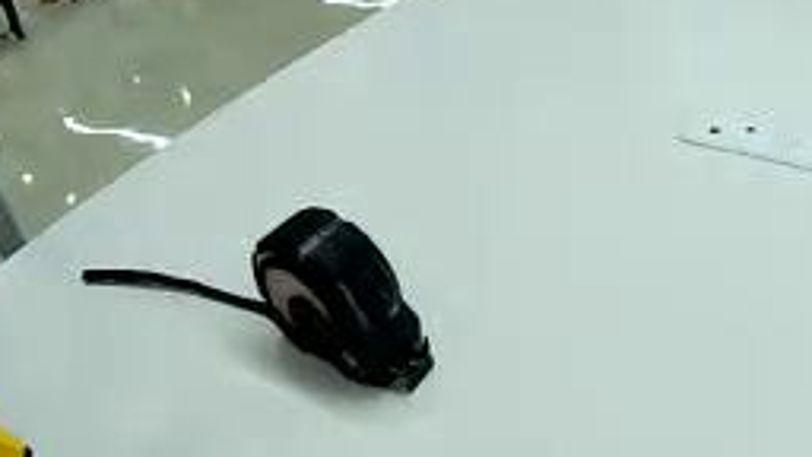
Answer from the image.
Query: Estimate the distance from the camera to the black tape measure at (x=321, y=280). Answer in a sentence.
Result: The z-distance from the camera to the black tape measure at (x=321, y=280) is 0.335 m.
